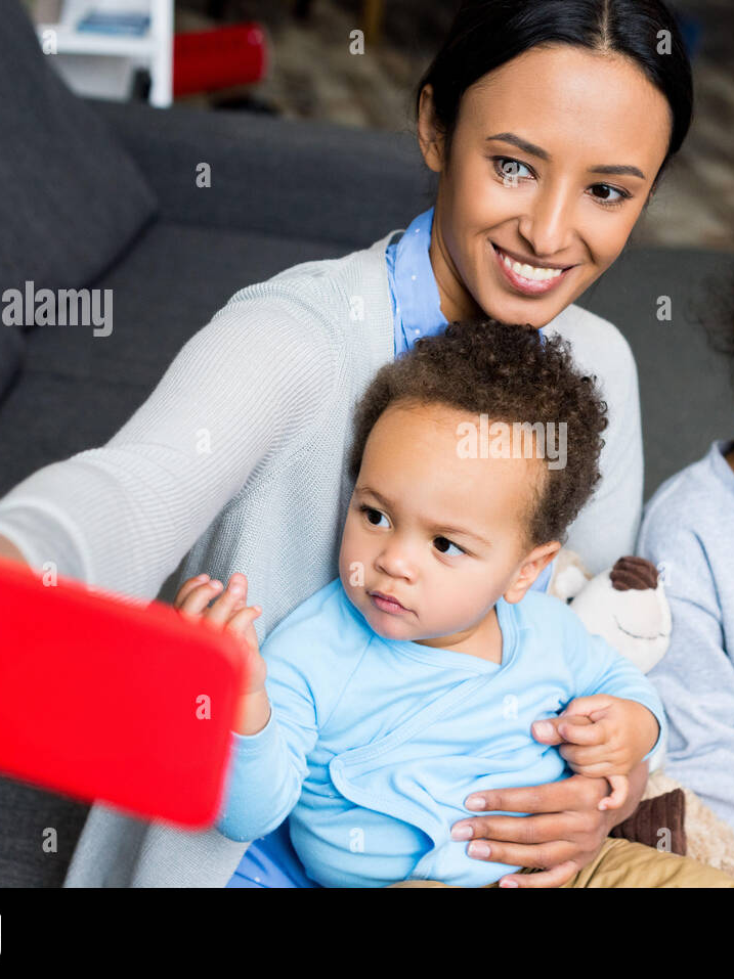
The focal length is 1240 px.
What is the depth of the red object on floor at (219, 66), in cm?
419.1
